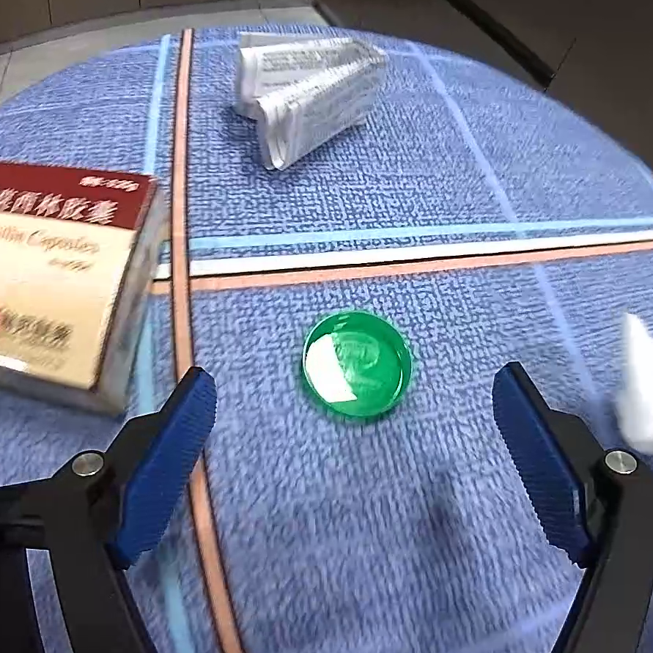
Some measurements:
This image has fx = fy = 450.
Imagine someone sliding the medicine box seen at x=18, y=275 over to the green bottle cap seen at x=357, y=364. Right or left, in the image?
right
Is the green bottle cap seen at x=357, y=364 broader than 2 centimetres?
yep
